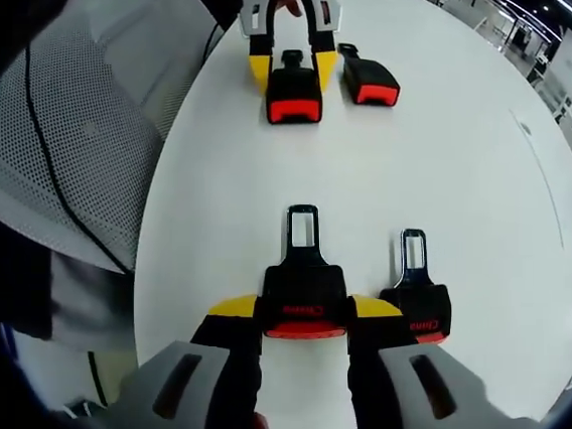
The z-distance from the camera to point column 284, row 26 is 310 millimetres.
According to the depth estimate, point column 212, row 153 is 188 millimetres from the camera.
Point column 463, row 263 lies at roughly 139 millimetres from the camera.
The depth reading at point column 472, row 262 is 138 millimetres.
